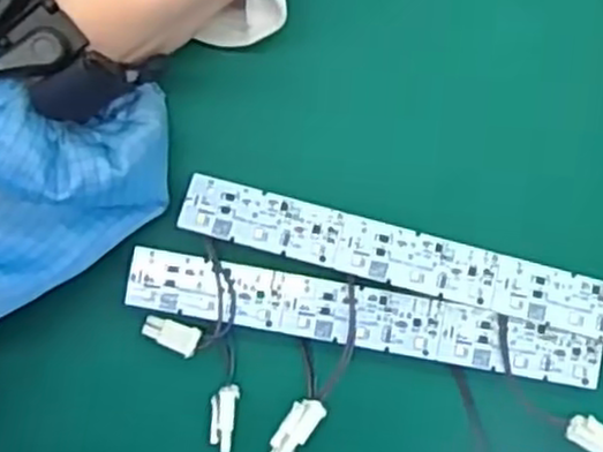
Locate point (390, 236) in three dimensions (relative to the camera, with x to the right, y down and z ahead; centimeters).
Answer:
(3.6, 0.4, 34.4)

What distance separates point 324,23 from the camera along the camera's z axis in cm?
33.9

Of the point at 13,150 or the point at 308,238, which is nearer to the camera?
the point at 13,150

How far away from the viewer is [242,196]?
1.144 feet

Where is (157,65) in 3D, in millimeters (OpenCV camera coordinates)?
(-54, -60, 319)

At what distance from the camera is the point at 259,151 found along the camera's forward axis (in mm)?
349

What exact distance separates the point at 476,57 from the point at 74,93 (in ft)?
0.52

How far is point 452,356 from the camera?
1.126 feet

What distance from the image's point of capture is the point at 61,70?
0.28m

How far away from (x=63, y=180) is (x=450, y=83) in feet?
0.51

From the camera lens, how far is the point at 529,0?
339 millimetres

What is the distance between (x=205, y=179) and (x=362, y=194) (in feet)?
0.21

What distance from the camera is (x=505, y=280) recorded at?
340 mm

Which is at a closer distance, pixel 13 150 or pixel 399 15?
pixel 13 150

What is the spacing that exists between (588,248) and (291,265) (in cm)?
12.2

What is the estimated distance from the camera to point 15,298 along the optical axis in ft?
1.02

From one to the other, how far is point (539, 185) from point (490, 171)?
2.1 centimetres

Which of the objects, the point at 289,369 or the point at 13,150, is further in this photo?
the point at 289,369

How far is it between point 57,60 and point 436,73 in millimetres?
149

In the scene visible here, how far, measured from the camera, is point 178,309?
1.152ft

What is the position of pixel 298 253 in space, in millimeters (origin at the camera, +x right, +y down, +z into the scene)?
(-1, 11, 340)
